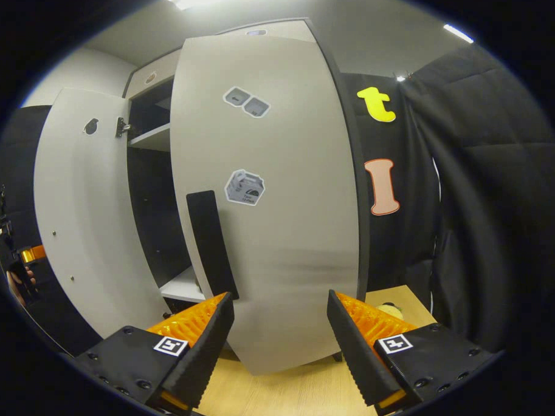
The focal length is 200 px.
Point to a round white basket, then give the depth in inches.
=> There isn't a round white basket in this view.
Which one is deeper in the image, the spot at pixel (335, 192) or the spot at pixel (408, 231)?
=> the spot at pixel (408, 231)
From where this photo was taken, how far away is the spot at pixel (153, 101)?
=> approximately 15.7 inches
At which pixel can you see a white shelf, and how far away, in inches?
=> (181, 289), 16.0 inches
